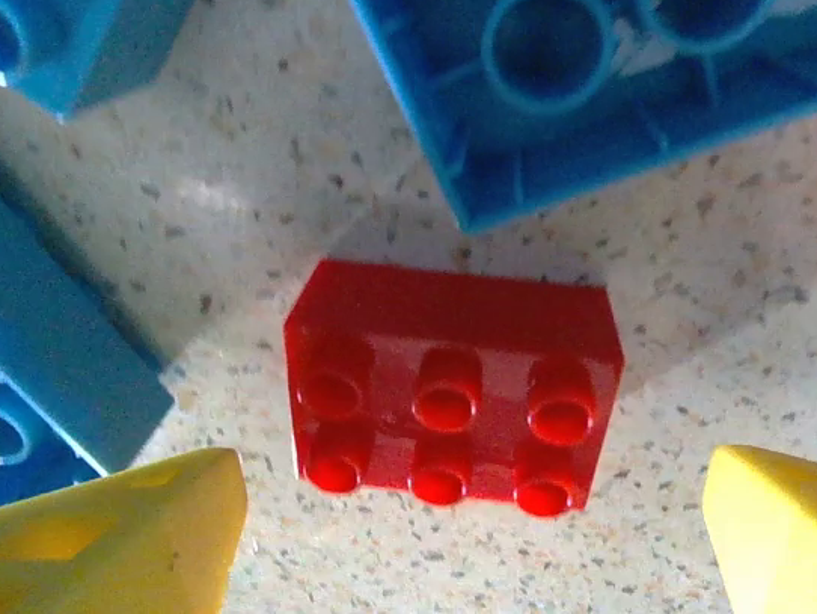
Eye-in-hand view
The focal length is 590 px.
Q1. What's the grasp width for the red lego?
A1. 4.7 cm.

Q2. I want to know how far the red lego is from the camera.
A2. 8.0 cm.

